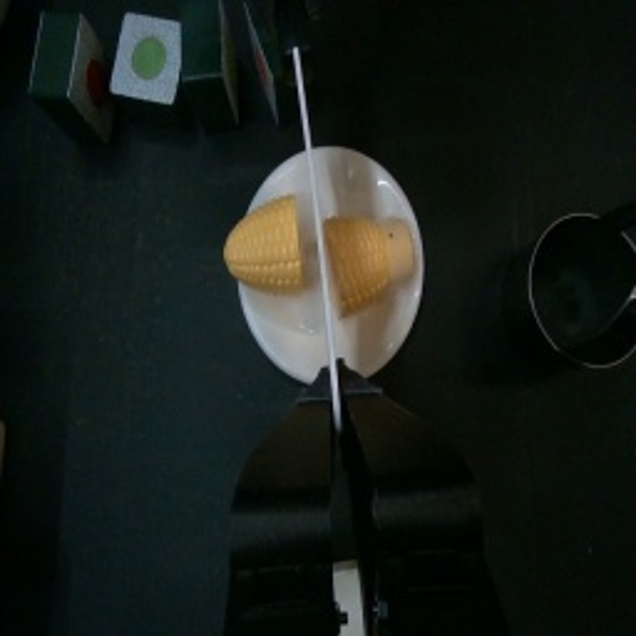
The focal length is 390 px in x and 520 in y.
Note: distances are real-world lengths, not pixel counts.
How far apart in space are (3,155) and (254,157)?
155 mm

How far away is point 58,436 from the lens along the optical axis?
0.219 meters

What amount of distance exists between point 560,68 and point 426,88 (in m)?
0.082

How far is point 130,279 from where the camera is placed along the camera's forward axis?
0.227 metres

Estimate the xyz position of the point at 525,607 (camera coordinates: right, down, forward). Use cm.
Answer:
(10.7, 11.2, 20.0)

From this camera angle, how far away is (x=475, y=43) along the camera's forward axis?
9.26 inches

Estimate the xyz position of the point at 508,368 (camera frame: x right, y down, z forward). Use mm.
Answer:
(104, 20, 214)

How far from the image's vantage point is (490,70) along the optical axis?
23.3cm

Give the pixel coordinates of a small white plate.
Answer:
[319,336]

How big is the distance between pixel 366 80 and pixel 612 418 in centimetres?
19.9

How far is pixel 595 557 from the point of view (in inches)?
7.97

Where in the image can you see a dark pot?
[585,286]

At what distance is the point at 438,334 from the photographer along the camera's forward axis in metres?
0.216

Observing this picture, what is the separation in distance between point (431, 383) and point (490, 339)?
0.039 m

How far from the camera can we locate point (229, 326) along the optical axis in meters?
0.222

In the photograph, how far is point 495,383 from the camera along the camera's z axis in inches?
8.38
